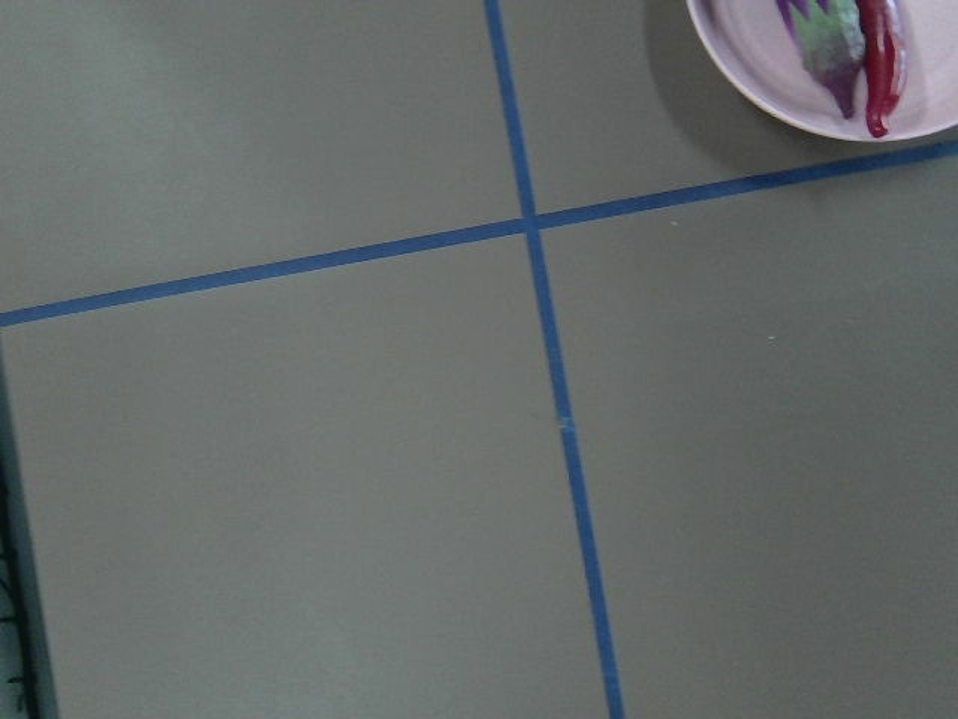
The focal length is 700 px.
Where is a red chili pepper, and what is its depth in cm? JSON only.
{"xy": [883, 36], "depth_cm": 41.2}
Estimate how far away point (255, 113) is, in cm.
49.0
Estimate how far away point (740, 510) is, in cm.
45.0
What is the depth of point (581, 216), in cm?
46.4
